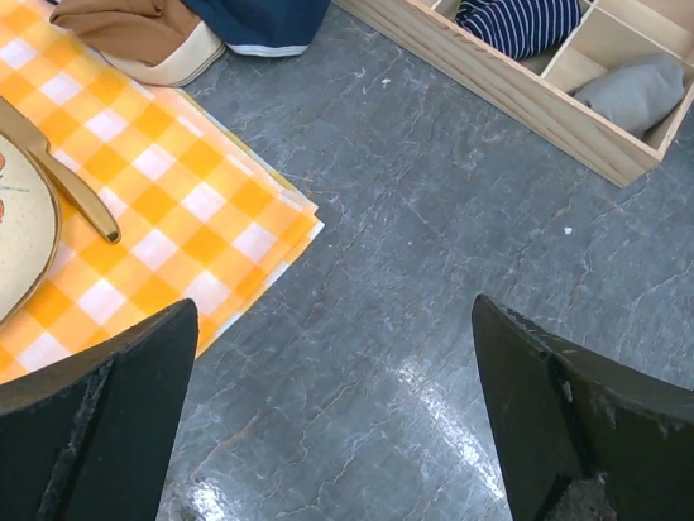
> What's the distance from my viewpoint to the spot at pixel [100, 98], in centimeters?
39.2 centimeters
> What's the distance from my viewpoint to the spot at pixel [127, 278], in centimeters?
34.7 centimeters
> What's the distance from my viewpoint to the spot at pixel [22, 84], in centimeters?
38.9 centimeters
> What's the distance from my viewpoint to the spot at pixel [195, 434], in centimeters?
32.5 centimeters
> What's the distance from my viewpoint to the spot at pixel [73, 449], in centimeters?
8.1 centimeters
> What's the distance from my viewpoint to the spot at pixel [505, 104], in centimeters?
43.5 centimeters
